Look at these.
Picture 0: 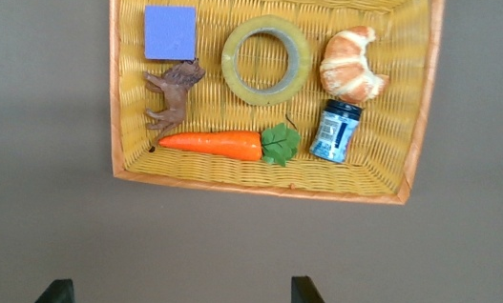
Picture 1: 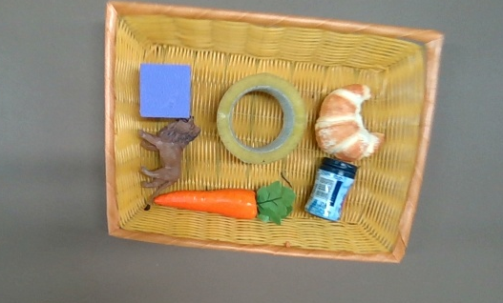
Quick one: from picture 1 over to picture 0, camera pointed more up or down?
down
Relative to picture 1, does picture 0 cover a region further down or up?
down
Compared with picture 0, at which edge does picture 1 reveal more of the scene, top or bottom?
top
